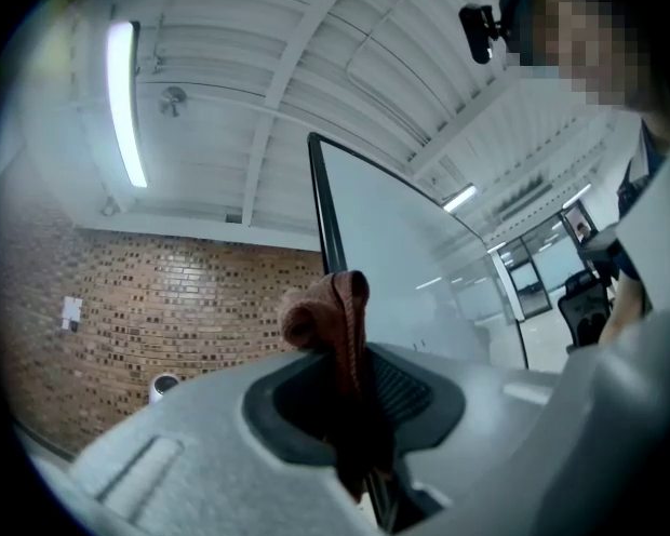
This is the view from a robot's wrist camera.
- the spot at pixel x=481, y=225 z-depth (feet): 9.9
- dist the spot at pixel x=290, y=193 to the spot at pixel x=198, y=321 (feet): 5.1
- the spot at pixel x=454, y=190 depth (feet): 6.5
- the spot at pixel x=272, y=279 or the spot at pixel x=198, y=321 in front: spot at pixel x=198, y=321
- the spot at pixel x=245, y=227 distance from lens (feet): 5.7
- camera depth of the spot at pixel x=290, y=193 (feet): 5.6
- the spot at pixel x=481, y=225 to the spot at pixel x=263, y=192 straight line (feet): 14.8
- depth at the spot at pixel x=263, y=192 (feet): 5.4
